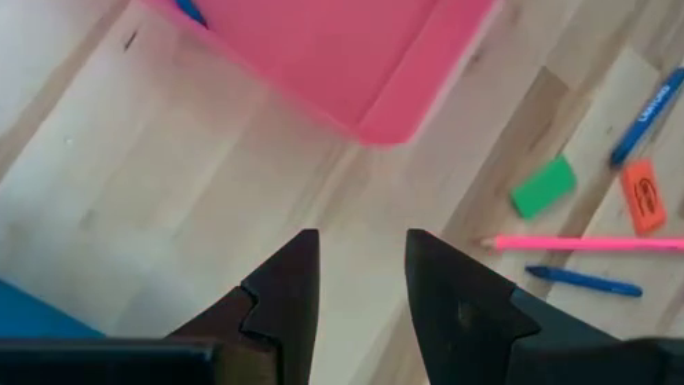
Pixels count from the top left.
Question: A robot computes the horizontal offset from the blue stick located at (673, 83) to the green eraser located at (551, 183) in image pixels, with x increasing rightward. Is that offset negative or positive?
Answer: Negative

Question: Which would survive longer if the image were gradually cropped from the right: the blue stick located at (673, 83) or the green eraser located at (551, 183)?
Answer: The green eraser

Question: Which side of the orange eraser located at (636, 178) do I nudge, right or left, so it ends up closer to the middle of the image?
Answer: Right

Question: A horizontal line sweeps down the photo from the top edge. Which of the orange eraser located at (636, 178) or the blue stick located at (673, 83) does it touch first?
Answer: The blue stick

